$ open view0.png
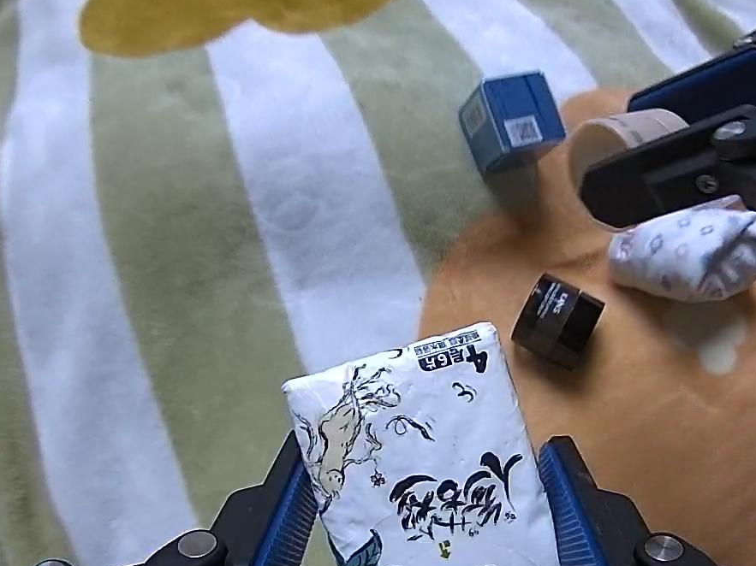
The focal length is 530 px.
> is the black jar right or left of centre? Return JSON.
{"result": "right"}
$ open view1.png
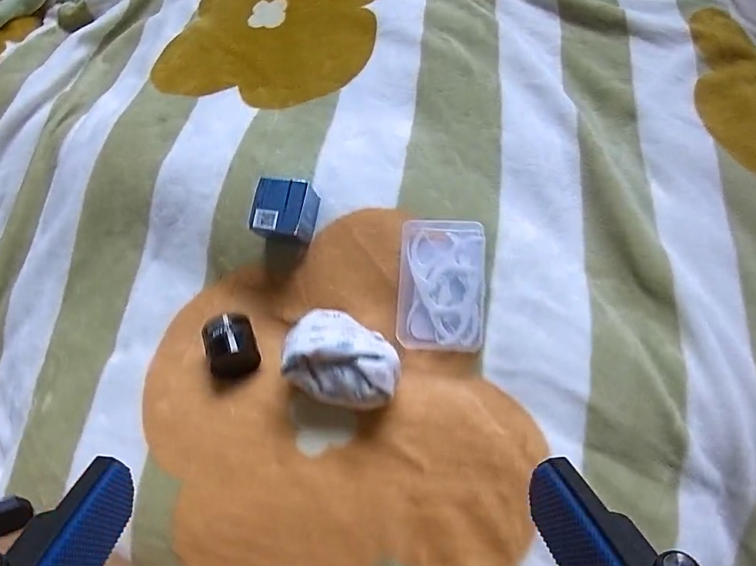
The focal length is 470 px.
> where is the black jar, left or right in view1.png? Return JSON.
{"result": "left"}
